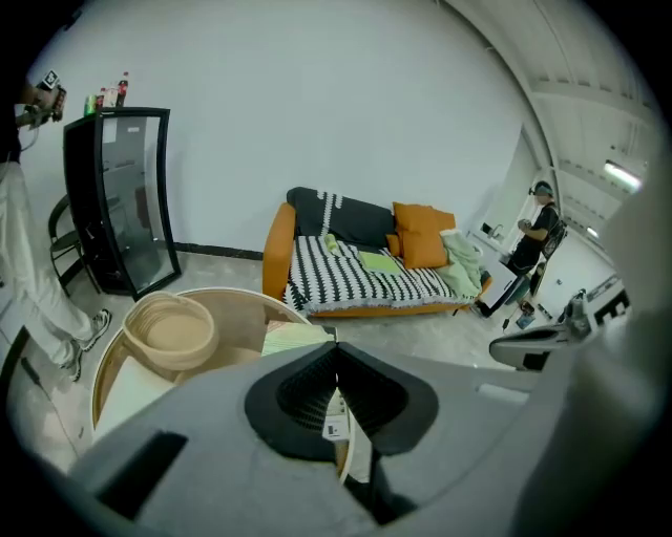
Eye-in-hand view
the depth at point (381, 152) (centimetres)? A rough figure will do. around 92cm
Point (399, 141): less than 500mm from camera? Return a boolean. false
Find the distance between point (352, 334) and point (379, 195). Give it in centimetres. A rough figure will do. around 99cm
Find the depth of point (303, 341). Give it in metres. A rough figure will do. around 0.33m
